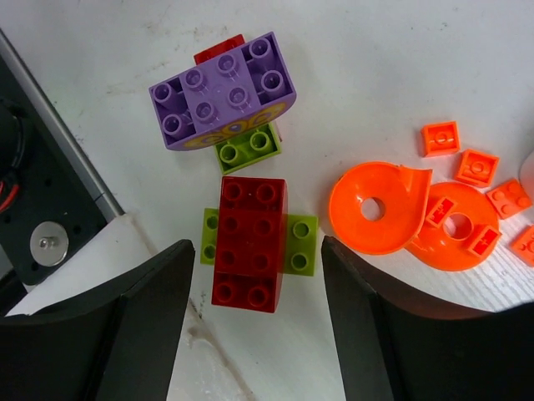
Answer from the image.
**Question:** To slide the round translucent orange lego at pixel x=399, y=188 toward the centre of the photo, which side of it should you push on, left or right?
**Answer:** right

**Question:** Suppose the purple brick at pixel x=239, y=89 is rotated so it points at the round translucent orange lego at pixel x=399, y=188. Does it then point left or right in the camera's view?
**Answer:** right

